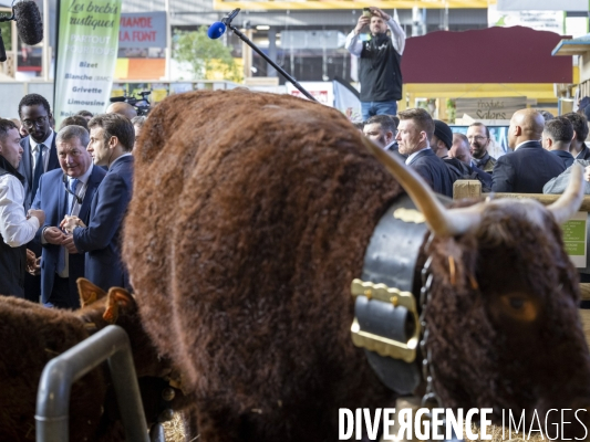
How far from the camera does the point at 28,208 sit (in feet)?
20.3

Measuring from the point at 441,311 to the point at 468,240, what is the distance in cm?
20

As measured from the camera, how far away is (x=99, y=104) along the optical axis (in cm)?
1008

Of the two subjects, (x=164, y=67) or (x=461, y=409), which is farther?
(x=164, y=67)

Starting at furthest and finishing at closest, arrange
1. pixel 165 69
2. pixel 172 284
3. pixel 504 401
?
1. pixel 165 69
2. pixel 172 284
3. pixel 504 401

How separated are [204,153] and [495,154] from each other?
24.7 ft

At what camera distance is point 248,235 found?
2326 millimetres

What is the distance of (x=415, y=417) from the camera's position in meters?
2.26

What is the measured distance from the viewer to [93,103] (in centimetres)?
999

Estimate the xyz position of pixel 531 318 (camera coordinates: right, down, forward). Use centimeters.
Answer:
(61, 25, 208)

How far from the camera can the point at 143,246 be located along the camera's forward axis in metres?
2.81

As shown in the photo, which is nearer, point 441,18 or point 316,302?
point 316,302

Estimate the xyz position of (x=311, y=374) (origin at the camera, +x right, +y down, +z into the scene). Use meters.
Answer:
(0.05, 0.43, 2.29)

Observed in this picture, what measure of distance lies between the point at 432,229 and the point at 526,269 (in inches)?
11.1

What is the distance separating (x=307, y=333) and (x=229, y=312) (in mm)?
240

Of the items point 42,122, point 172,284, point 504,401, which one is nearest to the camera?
point 504,401

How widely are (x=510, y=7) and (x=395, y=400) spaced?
957cm

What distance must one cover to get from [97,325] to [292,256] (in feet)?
3.28

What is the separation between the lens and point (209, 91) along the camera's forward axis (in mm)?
3269

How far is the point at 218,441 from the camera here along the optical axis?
2.52 metres

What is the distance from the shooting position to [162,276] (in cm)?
272

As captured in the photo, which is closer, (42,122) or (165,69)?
(42,122)

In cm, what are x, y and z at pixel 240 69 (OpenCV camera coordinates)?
(-223, -626, 3328)
